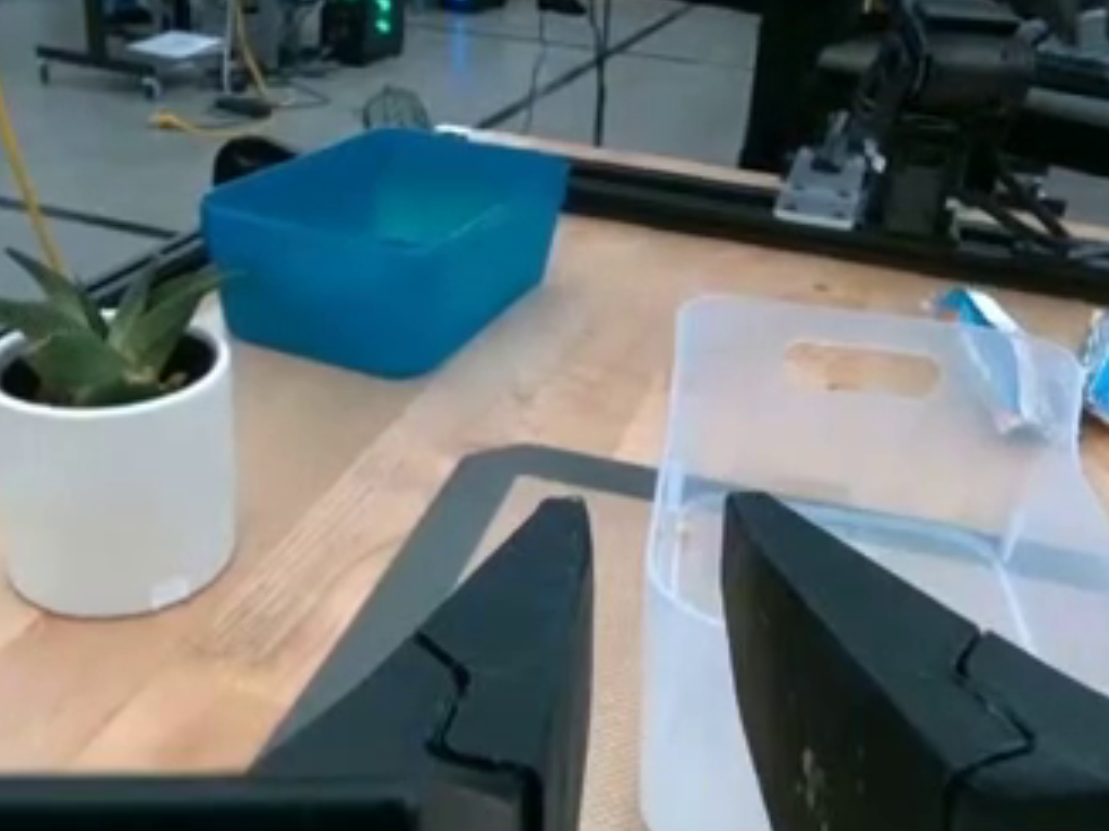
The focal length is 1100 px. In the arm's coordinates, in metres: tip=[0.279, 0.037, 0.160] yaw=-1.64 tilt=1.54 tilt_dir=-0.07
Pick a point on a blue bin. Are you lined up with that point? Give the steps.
Blue bin: at (323, 303)
Going straight down, the gripper lands: below the picture
Error right in the picture ≈ -0.107 m
Error up in the picture ≈ 0.391 m
Picture right, in the arm's axes = (cos(yaw), sin(yaw)) = (cos(-1.64), sin(-1.64)) = (-0.069, -0.998)
Picture up, in the arm's axes = (-sin(yaw), cos(yaw)) = (0.998, -0.069)
Move = error right × picture right + error up × picture up = -0.107 × (-0.069, -0.998) + 0.391 × (0.998, -0.069) = (0.398, 0.080) m
Goal = tip + move = (0.279, 0.037) + (0.398, 0.080) = (0.677, 0.117) m
Distance to move = √(0.398² + 0.080²) = 0.406 m
Lined up (within 0.02 m)? 0.406 ≥ 0.02, so no
